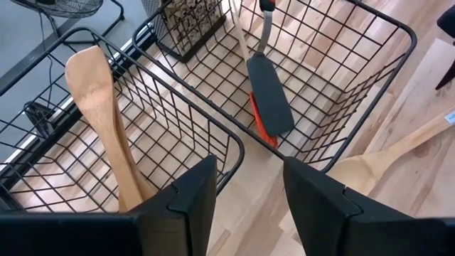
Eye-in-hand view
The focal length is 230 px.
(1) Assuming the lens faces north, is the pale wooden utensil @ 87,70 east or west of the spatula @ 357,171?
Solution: West
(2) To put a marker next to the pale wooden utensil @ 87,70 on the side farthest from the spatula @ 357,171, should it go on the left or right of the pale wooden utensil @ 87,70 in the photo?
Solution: Left
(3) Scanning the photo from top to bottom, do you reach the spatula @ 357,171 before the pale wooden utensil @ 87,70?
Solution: No
